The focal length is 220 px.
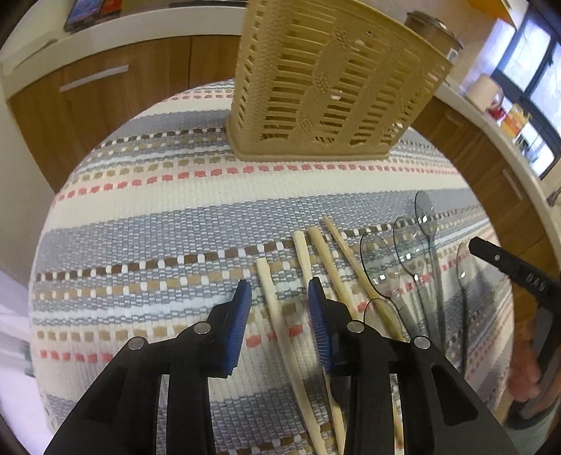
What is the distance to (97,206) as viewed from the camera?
12.6 centimetres

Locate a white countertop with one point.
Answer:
[111, 27]

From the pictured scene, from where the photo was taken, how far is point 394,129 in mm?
199

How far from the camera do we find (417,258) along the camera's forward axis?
17.3 centimetres

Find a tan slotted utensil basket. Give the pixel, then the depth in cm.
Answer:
[329,85], 12.9 cm

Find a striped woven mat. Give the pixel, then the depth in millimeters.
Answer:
(172,215), 140 millimeters

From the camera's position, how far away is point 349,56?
0.108m

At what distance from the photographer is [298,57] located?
106 mm

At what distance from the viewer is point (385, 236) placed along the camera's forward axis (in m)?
0.175

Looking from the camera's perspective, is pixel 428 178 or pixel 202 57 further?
pixel 202 57

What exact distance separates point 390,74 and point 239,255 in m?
0.172

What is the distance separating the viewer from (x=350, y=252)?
0.153m

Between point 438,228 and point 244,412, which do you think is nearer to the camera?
point 244,412

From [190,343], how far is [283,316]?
68mm

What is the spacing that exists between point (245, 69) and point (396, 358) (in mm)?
177

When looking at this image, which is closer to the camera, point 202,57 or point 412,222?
point 412,222

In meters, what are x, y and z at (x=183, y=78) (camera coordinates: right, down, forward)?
(-0.163, -0.254, 0.290)

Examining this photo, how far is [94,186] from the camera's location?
13.2cm

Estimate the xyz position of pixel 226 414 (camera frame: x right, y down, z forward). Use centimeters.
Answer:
(-3.0, 10.4, 8.8)

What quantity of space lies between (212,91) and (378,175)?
21.4cm
